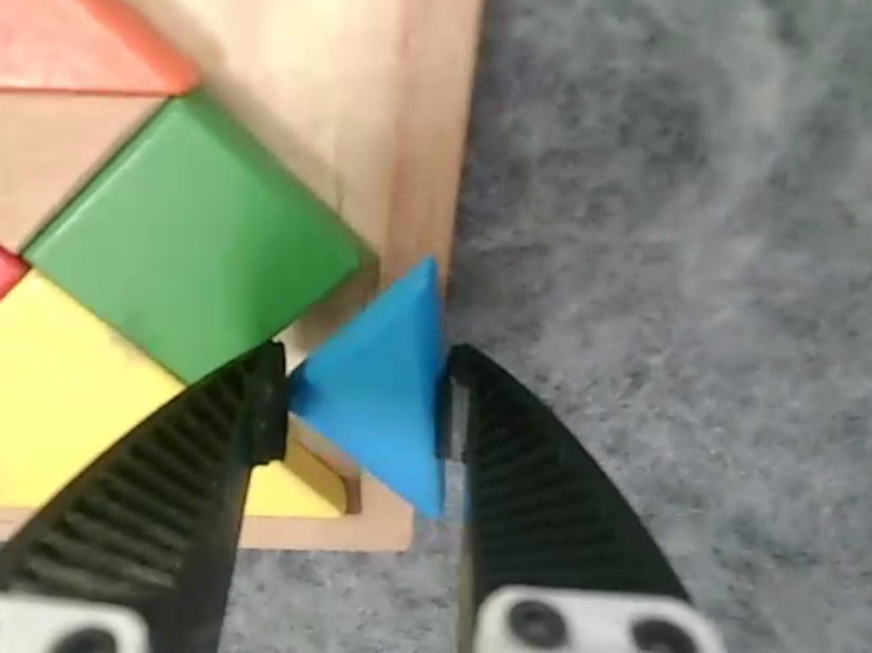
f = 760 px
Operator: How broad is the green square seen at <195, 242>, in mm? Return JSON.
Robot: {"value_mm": 36}
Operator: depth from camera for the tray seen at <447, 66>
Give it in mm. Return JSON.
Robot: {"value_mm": 101}
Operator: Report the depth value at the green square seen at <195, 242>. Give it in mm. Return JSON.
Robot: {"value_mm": 111}
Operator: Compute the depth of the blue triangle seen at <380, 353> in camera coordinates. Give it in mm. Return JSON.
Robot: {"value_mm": 111}
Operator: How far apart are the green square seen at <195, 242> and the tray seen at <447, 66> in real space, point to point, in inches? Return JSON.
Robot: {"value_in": 1.7}
